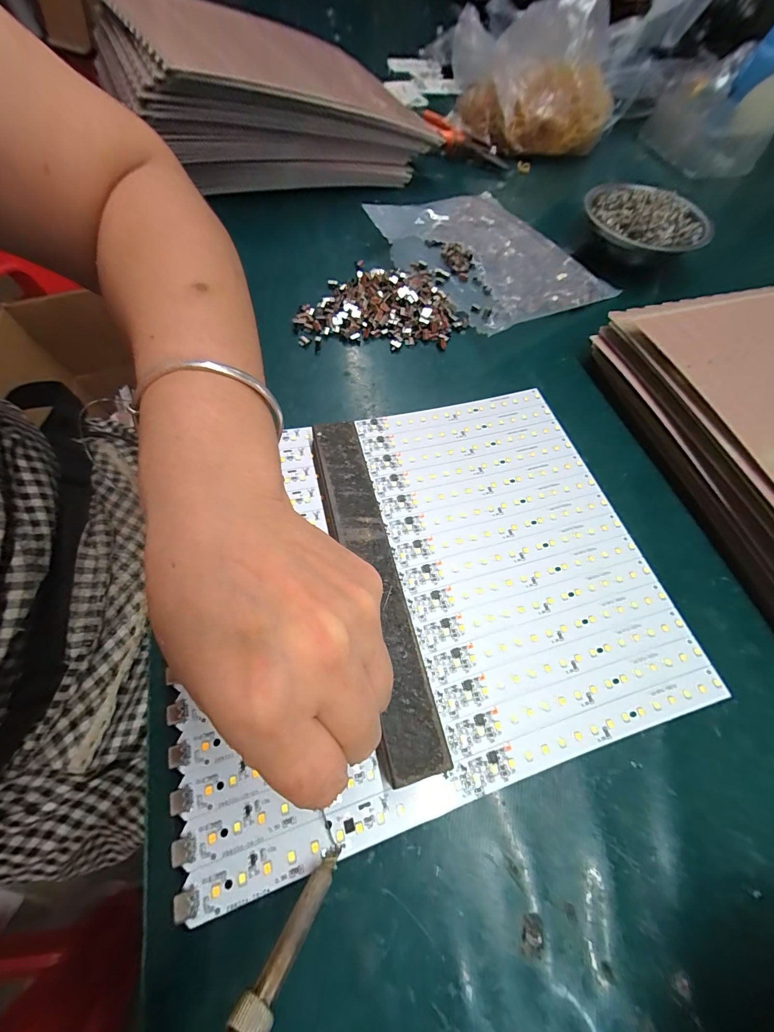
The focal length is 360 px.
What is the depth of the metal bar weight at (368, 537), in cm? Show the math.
Edge pixels: (319, 424), (421, 781)
Real size ≈ 21.8 cm
Apparent size = √((421 - 319)² + (781 - 424)²) = 371 px
Distance = focal length · real size / apparent size = 360 · 21.8 / 371 = 21.2 cm
